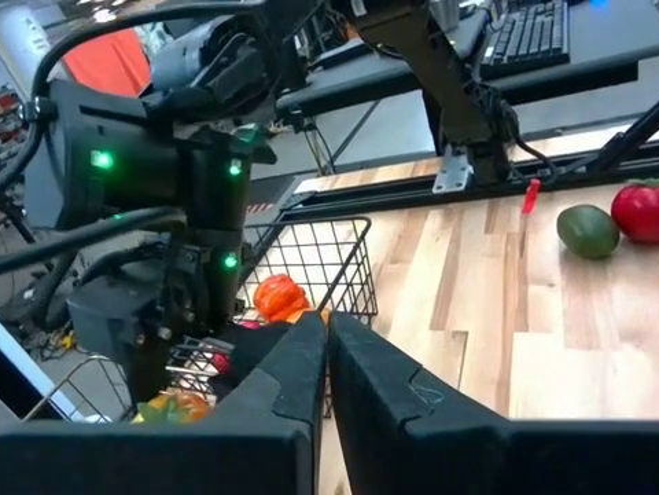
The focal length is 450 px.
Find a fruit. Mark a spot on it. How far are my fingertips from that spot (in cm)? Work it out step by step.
Where the fingertips would meet: at (326, 329), depth ≈ 11.0 cm
Fruit: at (588, 231), depth ≈ 47.7 cm
Ahead = object depth − fingertip depth = 47.7 − 11.0 = 36.7 cm
Right of the fingertips ≈ 31.8 cm
Down from the fingertips ≈ -4.0 cm
Distance = √(ahead² + right² + down²) = √(36.7² + 31.8² + (-4.0)²) = 48.7 cm
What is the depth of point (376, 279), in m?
0.61
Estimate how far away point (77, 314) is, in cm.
24.7
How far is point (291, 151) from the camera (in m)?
3.84
